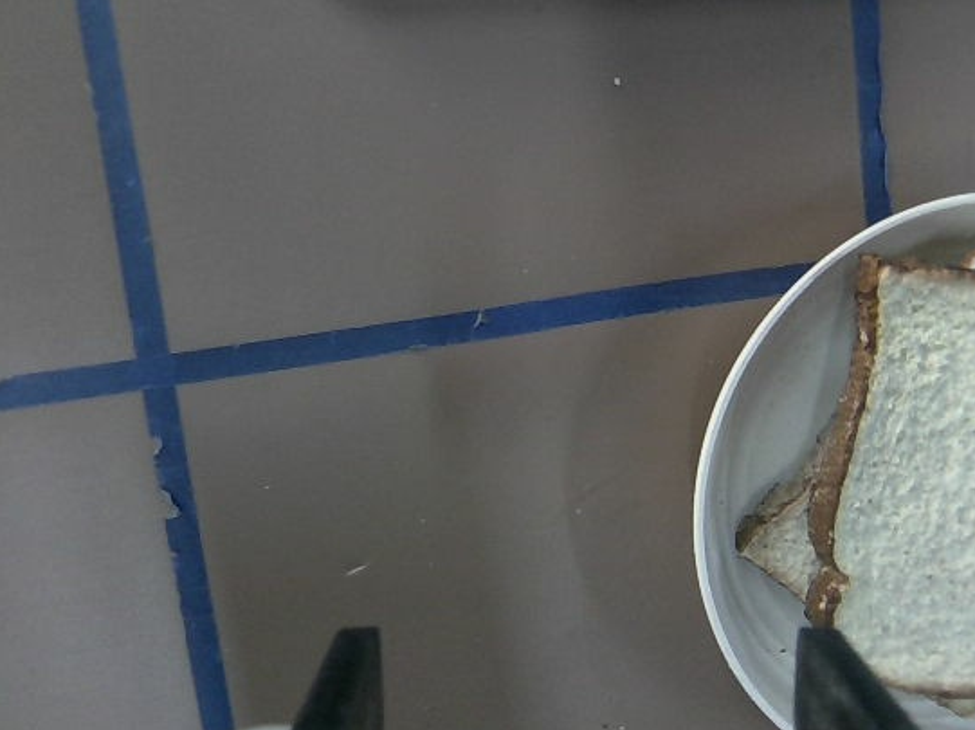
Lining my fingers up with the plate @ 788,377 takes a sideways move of 7.8 centimetres to the right.
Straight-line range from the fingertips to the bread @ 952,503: 15.5 centimetres.
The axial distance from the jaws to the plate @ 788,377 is 12.8 centimetres.
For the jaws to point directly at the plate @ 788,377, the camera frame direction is up.
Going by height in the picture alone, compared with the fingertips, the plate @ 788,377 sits higher.
